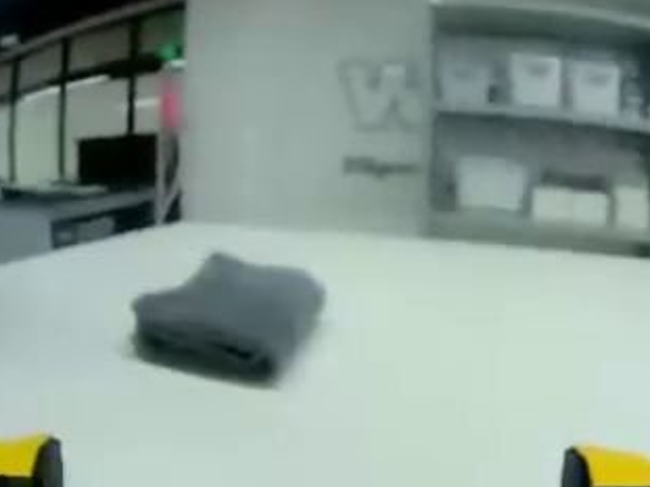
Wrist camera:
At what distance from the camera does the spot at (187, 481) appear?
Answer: Roughly 0.24 meters
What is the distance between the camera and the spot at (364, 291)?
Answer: Roughly 0.68 meters
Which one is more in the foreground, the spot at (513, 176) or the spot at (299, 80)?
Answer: The spot at (513, 176)
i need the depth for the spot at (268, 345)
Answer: Roughly 0.37 meters
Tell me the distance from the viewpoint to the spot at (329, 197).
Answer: Roughly 2.90 meters
